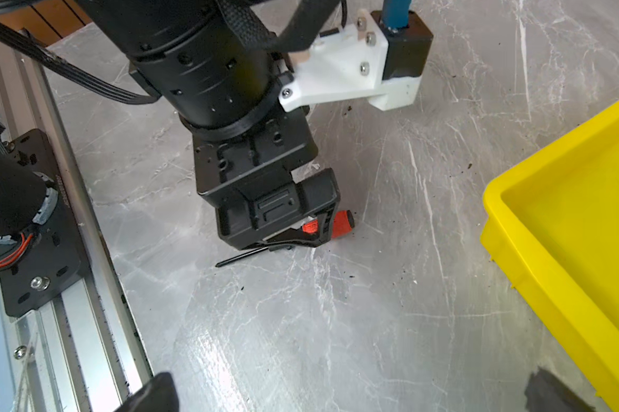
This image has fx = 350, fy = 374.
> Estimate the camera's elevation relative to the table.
Approx. 28.1 centimeters.
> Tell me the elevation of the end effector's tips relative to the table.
Approx. 17.5 centimeters.
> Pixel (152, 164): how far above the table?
Approx. 0.0 centimeters.
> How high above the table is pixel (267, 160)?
Approx. 12.9 centimeters.
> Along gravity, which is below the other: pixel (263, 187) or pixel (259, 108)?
Pixel (263, 187).
